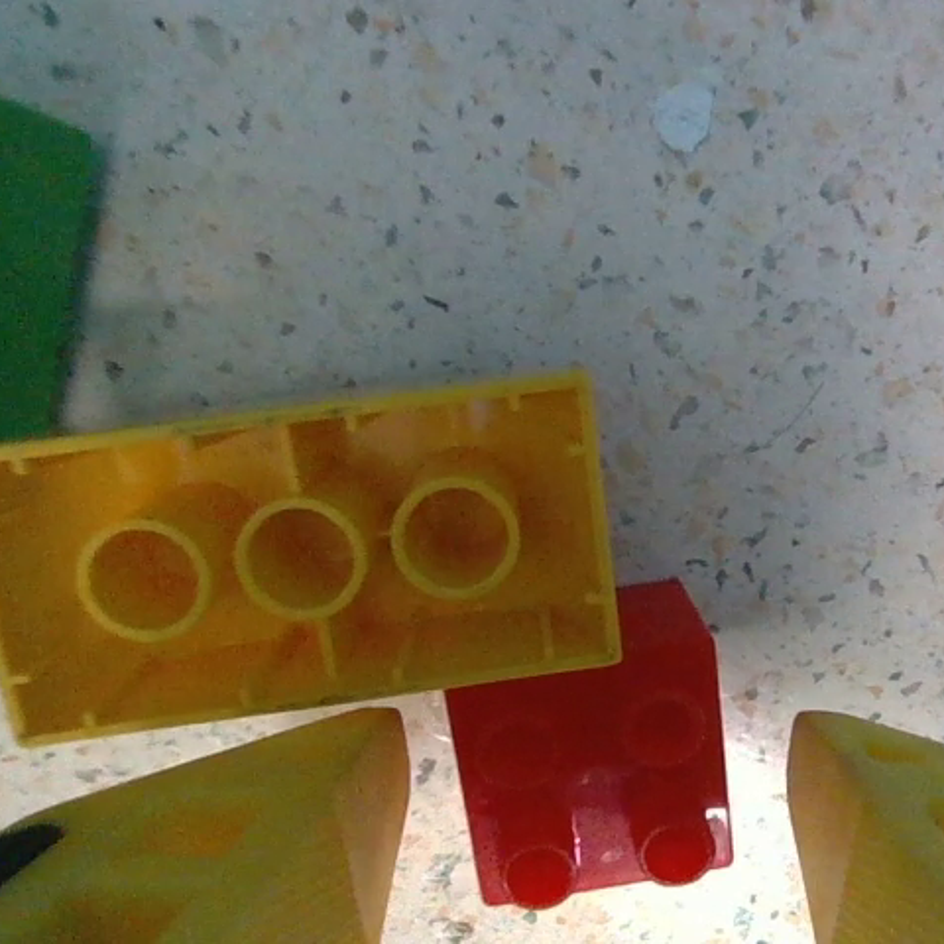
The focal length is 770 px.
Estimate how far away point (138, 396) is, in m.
0.095
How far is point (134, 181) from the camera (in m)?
0.090
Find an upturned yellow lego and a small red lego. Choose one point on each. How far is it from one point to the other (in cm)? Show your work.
Upturned yellow lego: pixel (292, 561), depth ≈ 8.3 cm
Small red lego: pixel (589, 756), depth ≈ 8.8 cm
Gap in the image plane ≈ 4.0 cm
Depth gap = 8.8 − 8.3 = 0.5 cm
Straight-line distance = √(gap in the image plane² + depth gap²) = √(4.0² + 0.5²) = 4.0 cm
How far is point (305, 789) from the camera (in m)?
0.070
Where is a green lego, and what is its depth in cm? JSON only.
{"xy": [14, 276], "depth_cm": 7.9}
